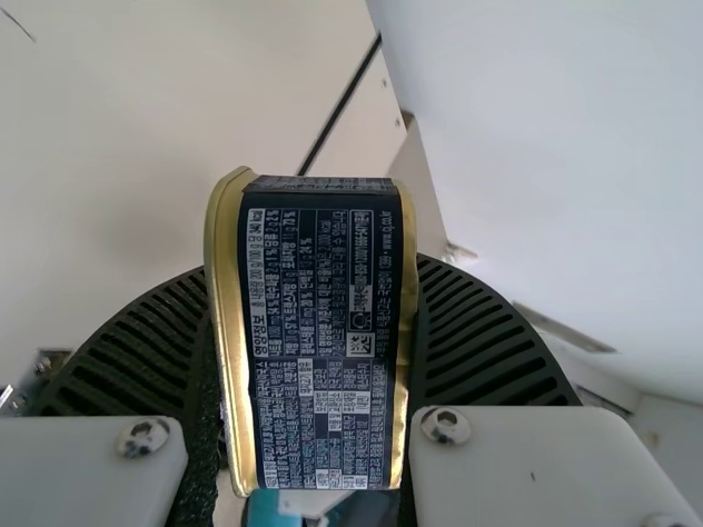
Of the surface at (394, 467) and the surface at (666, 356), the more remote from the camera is the surface at (666, 356).
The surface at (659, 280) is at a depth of 105.4 cm.
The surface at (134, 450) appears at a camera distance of 6.3 cm.
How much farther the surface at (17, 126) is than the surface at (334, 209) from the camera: 21.2 cm.
